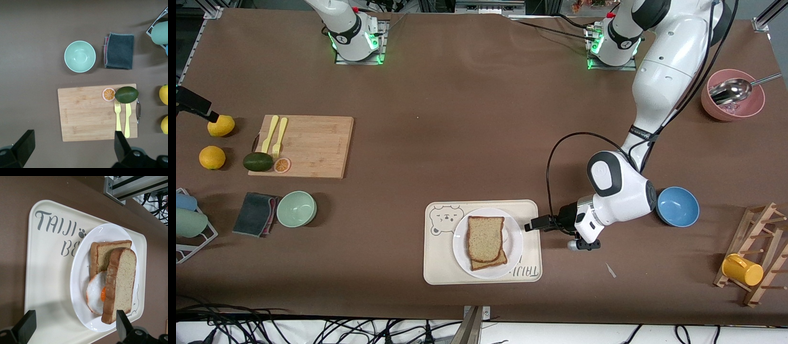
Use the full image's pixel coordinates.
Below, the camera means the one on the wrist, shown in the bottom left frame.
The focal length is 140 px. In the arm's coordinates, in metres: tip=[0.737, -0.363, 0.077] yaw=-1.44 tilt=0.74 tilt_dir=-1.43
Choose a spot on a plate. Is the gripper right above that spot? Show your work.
Plate: pixel (81, 277)
Spot straight below the gripper: (46, 296)
Offset right in the picture ≈ 0.071 m
Offset up in the picture ≈ 0.022 m
Picture right, in the arm's axes = (cos(yaw), sin(yaw)) = (cos(-1.44), sin(-1.44)) = (0.130, -0.991)
Picture up, in the arm's axes = (-sin(yaw), cos(yaw)) = (0.991, 0.130)
Move = offset right * picture right + offset up * picture up = 0.071 * (0.130, -0.991) + 0.022 * (0.991, 0.130) = (0.031, -0.068) m
New position = tip + move = (0.737, -0.363) + (0.031, -0.068) = (0.768, -0.431) m
Length of the move = sqrt(0.031^2 + (-0.068)^2) = 0.075 m
Lined up (within 0.02 m)? 0.075 >= 0.02, so no
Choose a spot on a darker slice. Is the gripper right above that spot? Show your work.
Darker slice: pixel (103, 253)
Spot straight below the gripper: (46, 296)
Offset right in the picture ≈ 0.104 m
Offset up in the picture ≈ 0.068 m
Picture right, in the arm's axes = (cos(yaw), sin(yaw)) = (cos(-1.44), sin(-1.44)) = (0.130, -0.991)
Picture up, in the arm's axes = (-sin(yaw), cos(yaw)) = (0.991, 0.130)
Move = offset right * picture right + offset up * picture up = 0.104 * (0.130, -0.991) + 0.068 * (0.991, 0.130) = (0.081, -0.094) m
New position = tip + move = (0.737, -0.363) + (0.081, -0.094) = (0.818, -0.457) m
Length of the move = sqrt(0.081^2 + (-0.094)^2) = 0.124 m
Lined up (within 0.02 m)? 0.124 >= 0.02, so no
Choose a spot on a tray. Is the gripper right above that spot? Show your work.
Tray: pixel (44, 267)
Spot straight below the gripper: (46, 296)
Offset right in the picture ≈ -0.002 m
Offset up in the picture ≈ 0.050 m
Picture right, in the arm's axes = (cos(yaw), sin(yaw)) = (cos(-1.44), sin(-1.44)) = (0.130, -0.991)
Picture up, in the arm's axes = (-sin(yaw), cos(yaw)) = (0.991, 0.130)
Move = offset right * picture right + offset up * picture up = -0.002 * (0.130, -0.991) + 0.050 * (0.991, 0.130) = (0.049, 0.008) m
New position = tip + move = (0.737, -0.363) + (0.049, 0.008) = (0.786, -0.355) m
Length of the move = sqrt(0.049^2 + 0.008^2) = 0.050 m
Lined up (within 0.02 m)? 0.050 >= 0.02, so no
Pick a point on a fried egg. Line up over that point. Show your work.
Fried egg: pixel (95, 293)
Spot straight below the gripper: (46, 296)
Offset right in the picture ≈ 0.086 m
Offset up in the picture ≈ -0.007 m, ignoring height (the point only appears above the landing spot because of the viewpoint)
Picture right, in the arm's axes = (cos(yaw), sin(yaw)) = (cos(-1.44), sin(-1.44)) = (0.130, -0.991)
Picture up, in the arm's axes = (-sin(yaw), cos(yaw)) = (0.991, 0.130)
Move = offset right * picture right + offset up * picture up = 0.086 * (0.130, -0.991) + (-0.007) * (0.991, 0.130) = (0.004, -0.086) m
New position = tip + move = (0.737, -0.363) + (0.004, -0.086) = (0.741, -0.449) m
Length of the move = sqrt(0.004^2 + (-0.086)^2) = 0.086 m
Lined up before moving (within 0.02 m)? 0.086 >= 0.02, so no
